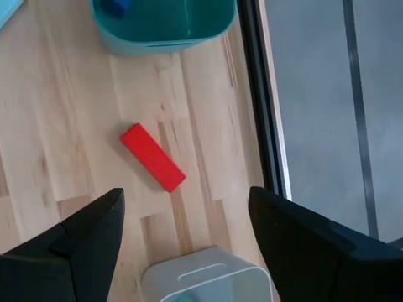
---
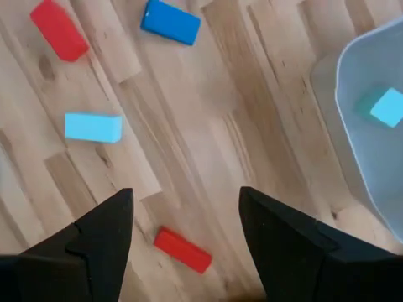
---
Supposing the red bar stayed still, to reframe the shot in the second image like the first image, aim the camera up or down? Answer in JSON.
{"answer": "down"}
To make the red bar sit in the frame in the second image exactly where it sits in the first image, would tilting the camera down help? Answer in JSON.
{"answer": "yes"}
